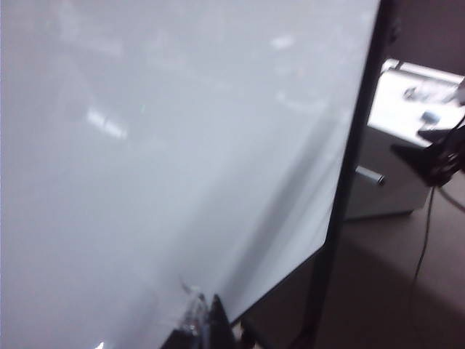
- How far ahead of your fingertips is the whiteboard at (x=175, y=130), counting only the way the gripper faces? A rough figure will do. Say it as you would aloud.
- twenty-four centimetres
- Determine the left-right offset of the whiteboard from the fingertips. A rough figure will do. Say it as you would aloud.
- left: six centimetres
